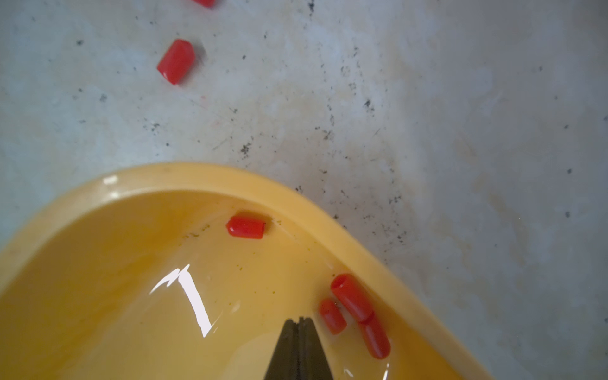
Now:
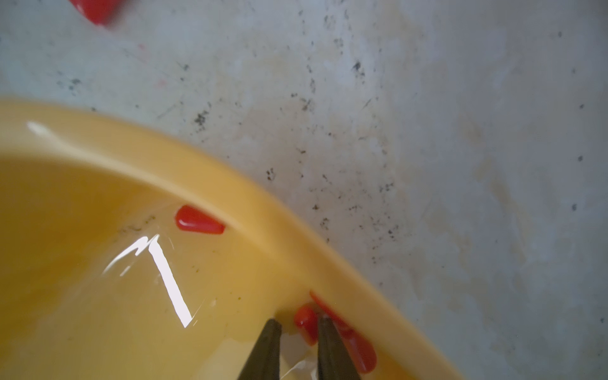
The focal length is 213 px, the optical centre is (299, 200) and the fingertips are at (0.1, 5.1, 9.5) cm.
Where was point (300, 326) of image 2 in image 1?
[326, 317]
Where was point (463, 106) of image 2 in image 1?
[458, 131]
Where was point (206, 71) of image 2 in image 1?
[250, 113]
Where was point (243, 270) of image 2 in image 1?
[276, 269]
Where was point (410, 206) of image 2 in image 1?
[416, 215]
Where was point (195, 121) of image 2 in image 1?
[241, 151]
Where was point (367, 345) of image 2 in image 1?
[382, 332]
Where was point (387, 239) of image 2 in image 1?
[397, 244]
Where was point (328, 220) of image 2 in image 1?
[346, 227]
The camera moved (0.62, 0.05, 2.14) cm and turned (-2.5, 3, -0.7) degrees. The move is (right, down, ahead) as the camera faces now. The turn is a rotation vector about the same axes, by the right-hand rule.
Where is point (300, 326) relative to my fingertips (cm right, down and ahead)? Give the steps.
Match in image 1: (326, 317)
Lens distortion: small
Corrected for the turn = (326, 317) rotated by (2.5, -3, 0.7) degrees = (313, 305)
Shift in y = 305 - 326 = -21 px
Pixels from centre = 305 - 200 = 105 px
Depth = (focal length * move down - pixels from centre * move ahead) / shift = (213 * 0.05 - 105 * 2.14) / (-21) = (10.65 - 224.7) / (-21) = -214.05 / (-21) = 10.2 cm
Right of the camera: about 0.0 cm
Down from the camera: about 5.6 cm
Offset = (right, down, depth) - fingertips = (0.0, 5.6, 10.2) - (0.1, 5.1, 9.5) = (-0.1, 0.5, 0.7) cm
Between the fingers? yes
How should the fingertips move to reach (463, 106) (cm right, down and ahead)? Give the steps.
Match in image 1: (458, 131)
Lens distortion: small
Corrected for the turn = (458, 131) rotated by (2.5, -3, 0.7) degrees = (444, 125)
Shift in x = 444 - 463 = -19 px
Pixels from centre = 444 - 299 = 145 px
Depth = (focal length * move right - pixels from centre * move ahead) / shift = (213 * 0.62 - 145 * 2.14) / (-19) = (132.06 - 310.3) / (-19) = -178.24 / (-19) = 9.4 cm
Right of the camera: about 7.2 cm
Down from the camera: about -3.9 cm
Offset = (right, down, depth) - fingertips = (7.2, -3.9, 9.4) - (0.1, 5.1, 9.5) = (7.1, -9.0, -0.1) cm
Between the fingers? no
